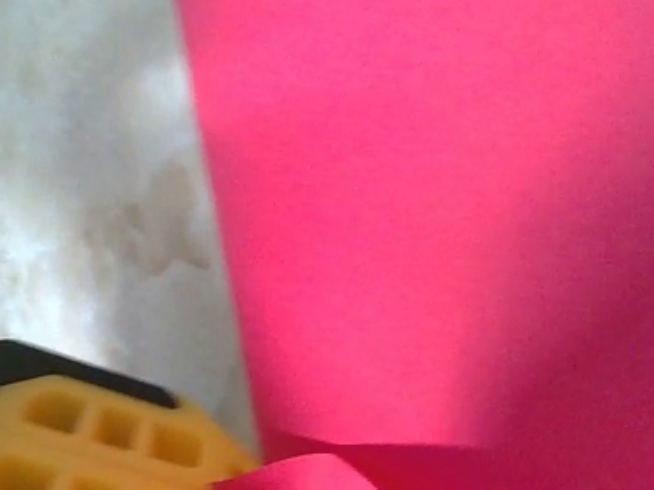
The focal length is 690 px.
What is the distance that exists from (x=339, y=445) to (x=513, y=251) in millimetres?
53

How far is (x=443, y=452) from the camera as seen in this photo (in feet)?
0.336

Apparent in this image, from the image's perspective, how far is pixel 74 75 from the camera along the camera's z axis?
215mm

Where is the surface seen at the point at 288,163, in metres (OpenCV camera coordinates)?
(-0.007, -0.015, 0.130)

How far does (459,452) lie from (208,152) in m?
0.087

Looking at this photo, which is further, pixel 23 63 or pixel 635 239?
pixel 23 63

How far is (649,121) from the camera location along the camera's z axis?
76mm

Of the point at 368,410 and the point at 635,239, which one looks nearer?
the point at 635,239

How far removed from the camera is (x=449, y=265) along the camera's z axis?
0.328 feet

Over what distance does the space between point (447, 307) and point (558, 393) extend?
0.021 meters

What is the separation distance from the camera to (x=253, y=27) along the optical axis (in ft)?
0.443

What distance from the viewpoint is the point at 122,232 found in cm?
19.5

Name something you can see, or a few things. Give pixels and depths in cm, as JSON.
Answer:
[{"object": "curled paper", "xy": [468, 182], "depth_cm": 9.7}]

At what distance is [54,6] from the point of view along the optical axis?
0.223 meters

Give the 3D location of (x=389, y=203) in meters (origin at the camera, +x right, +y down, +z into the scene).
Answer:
(0.010, -0.006, 0.110)

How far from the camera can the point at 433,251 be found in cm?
10.2
